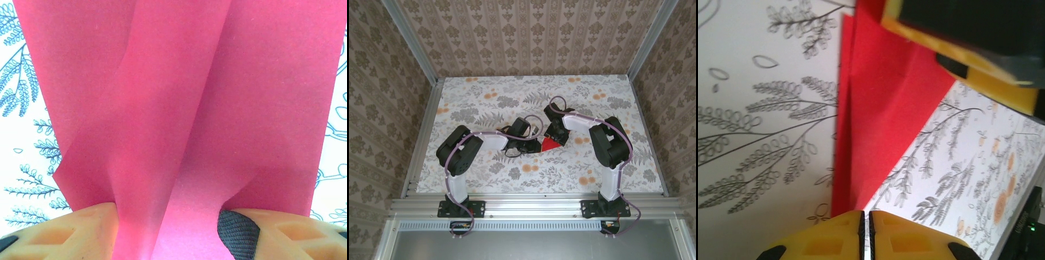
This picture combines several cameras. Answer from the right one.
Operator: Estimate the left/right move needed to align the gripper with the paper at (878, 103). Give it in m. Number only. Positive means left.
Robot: -0.005
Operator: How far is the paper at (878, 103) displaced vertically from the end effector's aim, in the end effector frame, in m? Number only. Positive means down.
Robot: -0.044
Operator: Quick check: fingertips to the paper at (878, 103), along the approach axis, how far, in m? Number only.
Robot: 0.021
